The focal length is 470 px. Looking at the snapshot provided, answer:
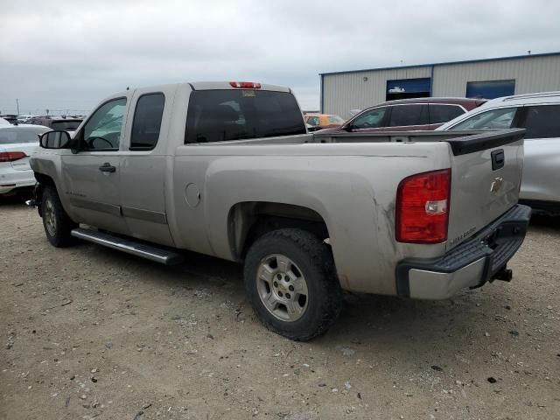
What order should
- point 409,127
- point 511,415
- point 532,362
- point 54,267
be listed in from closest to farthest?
1. point 511,415
2. point 532,362
3. point 54,267
4. point 409,127

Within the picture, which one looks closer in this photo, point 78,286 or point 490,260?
point 490,260

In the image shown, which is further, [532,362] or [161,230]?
[161,230]

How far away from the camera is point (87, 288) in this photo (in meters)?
4.59

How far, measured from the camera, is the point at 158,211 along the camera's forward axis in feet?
13.4

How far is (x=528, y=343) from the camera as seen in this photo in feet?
10.9

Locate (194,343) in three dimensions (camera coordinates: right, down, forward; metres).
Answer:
(-0.62, 0.97, 3.45)

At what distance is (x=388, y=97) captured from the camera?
29.1m

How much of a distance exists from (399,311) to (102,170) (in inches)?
120

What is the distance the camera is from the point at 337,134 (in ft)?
16.0

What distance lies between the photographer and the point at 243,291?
14.4 ft

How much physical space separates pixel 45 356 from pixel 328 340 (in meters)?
1.99

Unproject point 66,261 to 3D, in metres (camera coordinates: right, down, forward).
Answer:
(-2.44, 0.59, 5.43)

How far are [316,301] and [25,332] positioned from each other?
91.2 inches

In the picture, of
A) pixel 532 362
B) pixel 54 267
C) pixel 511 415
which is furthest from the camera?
pixel 54 267

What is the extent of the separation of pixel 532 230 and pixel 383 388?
4.41 meters

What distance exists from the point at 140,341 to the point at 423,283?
2.08m

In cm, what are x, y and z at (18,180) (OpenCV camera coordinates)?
(-484, -54, 879)

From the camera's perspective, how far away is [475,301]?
4.04m

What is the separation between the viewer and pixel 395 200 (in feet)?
8.66

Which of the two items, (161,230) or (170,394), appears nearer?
(170,394)

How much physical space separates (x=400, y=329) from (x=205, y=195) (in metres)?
1.81

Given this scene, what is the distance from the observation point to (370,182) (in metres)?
2.71
